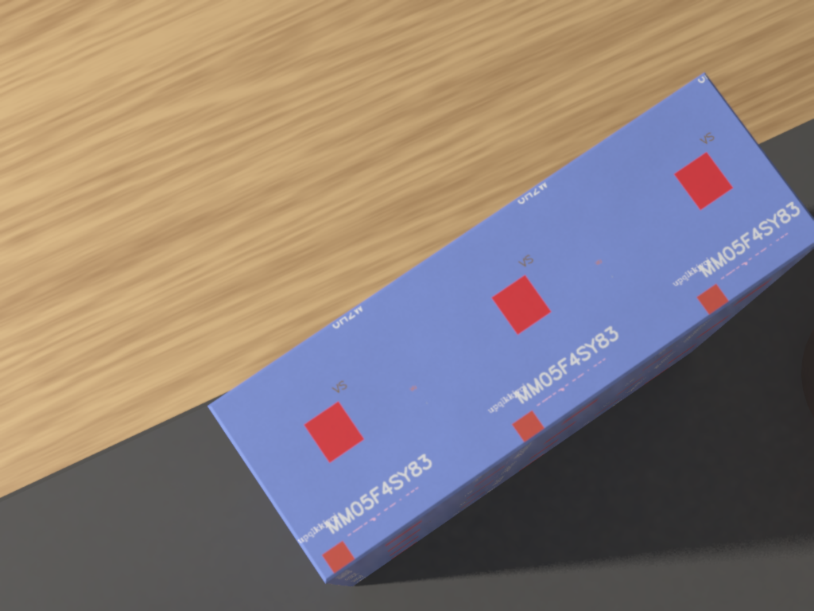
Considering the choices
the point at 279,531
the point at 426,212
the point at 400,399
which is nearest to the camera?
the point at 400,399

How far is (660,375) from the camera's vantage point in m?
0.615

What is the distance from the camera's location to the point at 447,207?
1.496 m

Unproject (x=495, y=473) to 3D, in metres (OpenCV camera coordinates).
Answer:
(0.025, 0.048, 0.462)

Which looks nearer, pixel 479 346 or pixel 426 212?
pixel 479 346

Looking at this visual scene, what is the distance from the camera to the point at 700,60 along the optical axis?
152.1cm

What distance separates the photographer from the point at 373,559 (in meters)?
0.469

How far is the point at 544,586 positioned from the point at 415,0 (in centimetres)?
101.2

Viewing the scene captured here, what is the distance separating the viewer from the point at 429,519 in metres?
0.464

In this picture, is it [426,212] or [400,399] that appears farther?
[426,212]

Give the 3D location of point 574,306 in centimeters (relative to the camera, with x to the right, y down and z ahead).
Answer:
(4.3, 0.0, 41.3)

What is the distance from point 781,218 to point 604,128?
110.5 cm

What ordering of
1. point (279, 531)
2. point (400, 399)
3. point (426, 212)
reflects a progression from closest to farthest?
point (400, 399), point (279, 531), point (426, 212)

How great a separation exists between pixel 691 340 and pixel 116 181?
3.544ft

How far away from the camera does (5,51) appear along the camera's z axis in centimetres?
152.2

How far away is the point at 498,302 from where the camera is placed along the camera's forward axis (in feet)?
1.356

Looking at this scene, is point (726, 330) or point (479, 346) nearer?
point (479, 346)

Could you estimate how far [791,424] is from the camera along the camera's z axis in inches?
24.10

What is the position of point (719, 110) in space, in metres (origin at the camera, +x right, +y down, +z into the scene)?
(0.082, -0.051, 0.422)

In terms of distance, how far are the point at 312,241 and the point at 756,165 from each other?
108.5cm

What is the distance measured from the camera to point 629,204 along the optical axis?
41.8cm

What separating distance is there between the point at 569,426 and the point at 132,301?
103.3 cm

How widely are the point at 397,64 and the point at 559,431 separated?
1.075 metres
